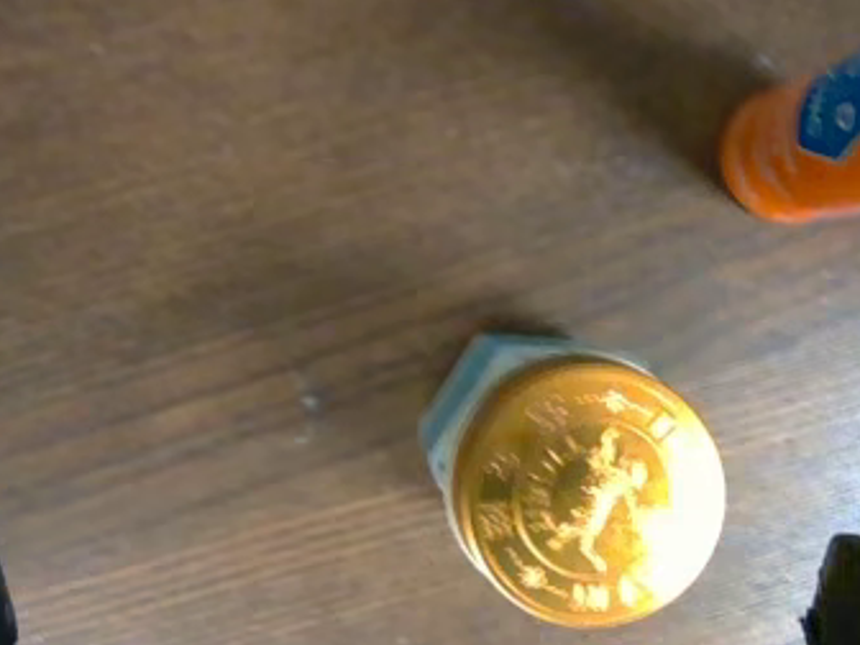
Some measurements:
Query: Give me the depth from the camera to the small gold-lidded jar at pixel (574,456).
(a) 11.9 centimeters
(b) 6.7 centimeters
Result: (a) 11.9 centimeters
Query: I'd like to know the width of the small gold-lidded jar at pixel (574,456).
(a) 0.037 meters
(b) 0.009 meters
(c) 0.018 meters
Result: (a) 0.037 meters
